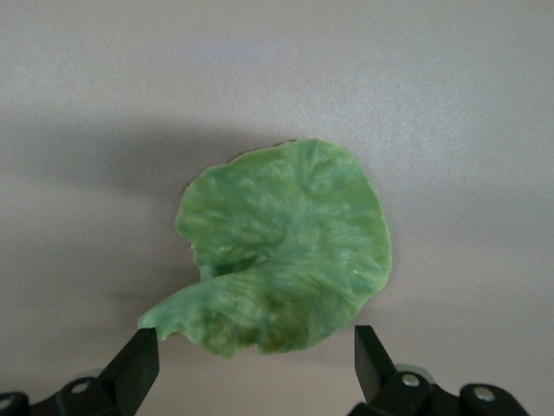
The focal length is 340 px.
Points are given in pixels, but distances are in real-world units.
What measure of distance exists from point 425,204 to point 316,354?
106 millimetres

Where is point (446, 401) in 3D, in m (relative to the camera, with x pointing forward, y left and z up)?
(0.100, -0.051, -0.058)

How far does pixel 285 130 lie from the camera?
0.17m

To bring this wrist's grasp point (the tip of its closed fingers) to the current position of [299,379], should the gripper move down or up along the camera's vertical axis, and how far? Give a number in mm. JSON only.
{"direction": "down", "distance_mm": 41}

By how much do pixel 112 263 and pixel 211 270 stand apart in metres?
0.06

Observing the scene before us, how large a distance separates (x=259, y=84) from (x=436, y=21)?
91mm

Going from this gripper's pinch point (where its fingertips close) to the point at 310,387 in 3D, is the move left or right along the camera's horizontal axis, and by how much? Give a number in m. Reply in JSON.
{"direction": "right", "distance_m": 0.030}

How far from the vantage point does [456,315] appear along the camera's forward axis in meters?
0.19

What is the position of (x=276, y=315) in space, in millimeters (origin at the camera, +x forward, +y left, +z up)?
(162, 1, -51)

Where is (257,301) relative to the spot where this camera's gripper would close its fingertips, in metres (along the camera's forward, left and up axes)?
(0.000, 0.000, 0.015)

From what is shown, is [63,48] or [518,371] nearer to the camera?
[63,48]

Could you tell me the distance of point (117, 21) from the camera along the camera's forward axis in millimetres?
161

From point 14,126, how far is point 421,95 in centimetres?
20.8

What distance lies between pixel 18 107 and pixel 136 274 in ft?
0.34

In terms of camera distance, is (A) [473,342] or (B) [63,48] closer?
(B) [63,48]

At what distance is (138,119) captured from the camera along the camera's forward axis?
0.557ft

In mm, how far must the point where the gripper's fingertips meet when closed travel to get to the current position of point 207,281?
37

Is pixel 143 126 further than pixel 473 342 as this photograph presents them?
No

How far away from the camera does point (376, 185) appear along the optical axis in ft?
0.58

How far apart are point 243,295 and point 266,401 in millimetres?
83

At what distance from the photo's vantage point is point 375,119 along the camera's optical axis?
0.17 metres

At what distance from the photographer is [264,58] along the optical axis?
0.539 feet

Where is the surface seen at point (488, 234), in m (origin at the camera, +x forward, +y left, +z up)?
(0.182, -0.115, -0.014)

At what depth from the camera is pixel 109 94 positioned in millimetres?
167

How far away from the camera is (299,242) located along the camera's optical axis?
17.7cm
